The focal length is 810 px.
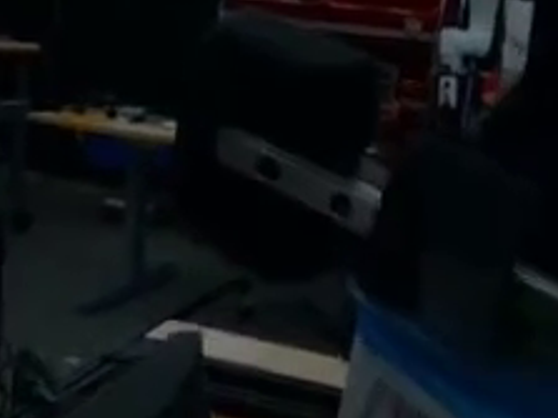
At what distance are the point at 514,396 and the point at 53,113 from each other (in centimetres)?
338.6

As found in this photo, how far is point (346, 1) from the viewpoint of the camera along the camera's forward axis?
13.845ft

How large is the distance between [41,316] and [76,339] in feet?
0.813

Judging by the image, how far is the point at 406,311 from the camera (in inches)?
5.83

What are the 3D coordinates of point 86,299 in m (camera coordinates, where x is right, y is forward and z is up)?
(-0.822, 3.478, -0.387)

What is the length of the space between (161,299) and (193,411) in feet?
11.487

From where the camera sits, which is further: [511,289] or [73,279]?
[73,279]

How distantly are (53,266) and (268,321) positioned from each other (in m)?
1.148

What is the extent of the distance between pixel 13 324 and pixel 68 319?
0.210m

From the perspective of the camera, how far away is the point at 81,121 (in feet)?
10.691

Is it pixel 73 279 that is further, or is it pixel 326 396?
pixel 73 279

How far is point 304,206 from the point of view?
0.652 feet

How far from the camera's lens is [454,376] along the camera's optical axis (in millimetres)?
84

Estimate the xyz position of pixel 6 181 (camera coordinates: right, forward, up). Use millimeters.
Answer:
(-1281, 3852, 127)

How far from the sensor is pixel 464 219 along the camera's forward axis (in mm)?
156

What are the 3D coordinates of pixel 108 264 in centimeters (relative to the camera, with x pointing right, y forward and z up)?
(-82.9, 398.1, -27.1)

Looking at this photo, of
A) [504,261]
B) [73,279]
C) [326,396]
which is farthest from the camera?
[73,279]

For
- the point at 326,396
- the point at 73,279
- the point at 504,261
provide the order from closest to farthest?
the point at 504,261
the point at 326,396
the point at 73,279

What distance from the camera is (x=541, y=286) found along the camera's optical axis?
0.164 metres

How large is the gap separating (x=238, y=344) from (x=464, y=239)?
71.4cm

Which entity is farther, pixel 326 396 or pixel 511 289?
pixel 326 396

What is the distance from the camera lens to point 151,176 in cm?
371.8

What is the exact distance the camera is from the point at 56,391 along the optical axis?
67.1 cm
